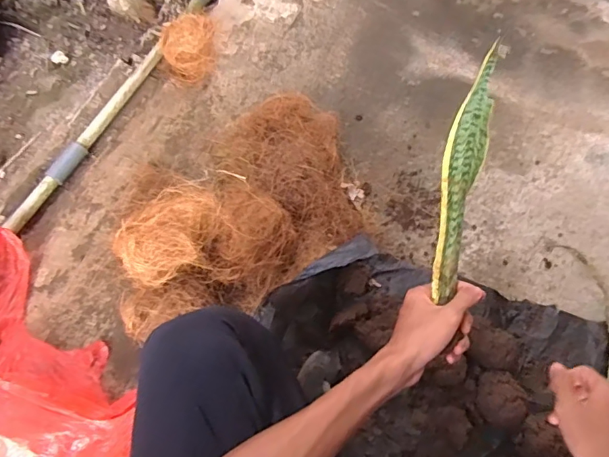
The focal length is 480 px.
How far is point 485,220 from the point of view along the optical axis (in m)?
0.78

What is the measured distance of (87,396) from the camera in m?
0.64

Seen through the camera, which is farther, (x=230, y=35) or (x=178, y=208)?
(x=230, y=35)

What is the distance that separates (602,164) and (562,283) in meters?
0.26

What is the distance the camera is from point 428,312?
0.48 meters

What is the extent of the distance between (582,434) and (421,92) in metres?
0.64

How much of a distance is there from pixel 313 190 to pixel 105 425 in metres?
0.41

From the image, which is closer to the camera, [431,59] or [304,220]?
[304,220]

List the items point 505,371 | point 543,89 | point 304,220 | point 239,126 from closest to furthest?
1. point 505,371
2. point 304,220
3. point 239,126
4. point 543,89

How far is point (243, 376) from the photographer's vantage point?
439mm

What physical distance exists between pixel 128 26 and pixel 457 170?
0.78 meters

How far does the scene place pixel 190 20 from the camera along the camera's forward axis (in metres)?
0.83

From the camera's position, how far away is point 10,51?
37.03 inches

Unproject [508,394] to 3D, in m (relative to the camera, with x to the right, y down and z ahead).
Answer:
(0.255, 0.206, 0.592)

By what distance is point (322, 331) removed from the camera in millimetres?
692

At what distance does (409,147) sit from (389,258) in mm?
218

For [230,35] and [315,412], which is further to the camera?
[230,35]

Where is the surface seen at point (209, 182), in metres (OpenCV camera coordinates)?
(-0.149, -0.073, 0.768)

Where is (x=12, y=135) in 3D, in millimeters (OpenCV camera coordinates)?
(-514, -165, 869)

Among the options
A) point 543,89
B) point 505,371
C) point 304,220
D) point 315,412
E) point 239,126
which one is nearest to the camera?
point 315,412

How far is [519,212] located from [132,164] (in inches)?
25.50

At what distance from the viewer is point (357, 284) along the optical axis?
70.8cm

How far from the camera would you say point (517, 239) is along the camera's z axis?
0.76m
